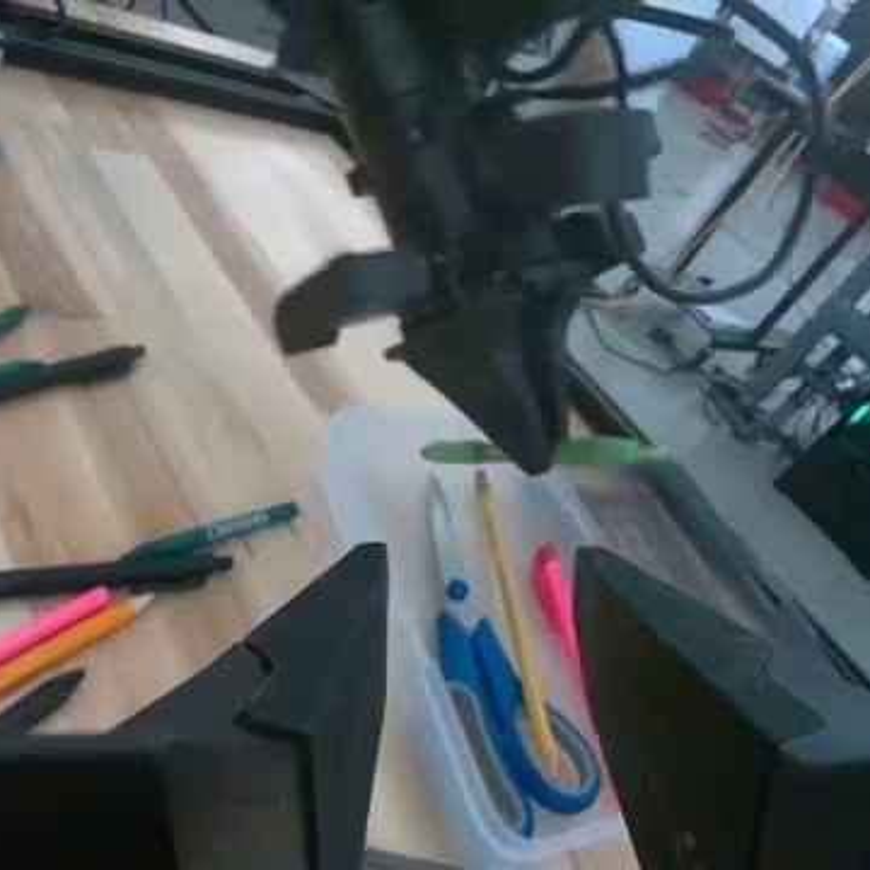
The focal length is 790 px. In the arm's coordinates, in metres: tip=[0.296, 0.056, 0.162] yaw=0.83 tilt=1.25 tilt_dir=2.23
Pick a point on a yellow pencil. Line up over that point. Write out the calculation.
Yellow pencil: at (515, 636)
Spot straight below the gripper: below the picture
Gap right in the picture ~ 0.135 m
Gap up in the picture ~ 0.143 m
Picture right, in the arm's axes = (cos(yaw), sin(yaw)) = (cos(0.83), sin(0.83)) = (0.675, 0.738)
Picture up, in the arm's axes = (-sin(yaw), cos(yaw)) = (-0.738, 0.675)
Move = gap right * picture right + gap up * picture up = 0.135 * (0.675, 0.738) + 0.143 * (-0.738, 0.675) = (-0.014, 0.196) m
New position = tip + move = (0.296, 0.056) + (-0.014, 0.196) = (0.282, 0.252) m
Length of the move = sqrt((-0.014)**2 + 0.196**2) = 0.196 m
Lined up to begin with (within 0.02 m)? 0.196 >= 0.02, so no
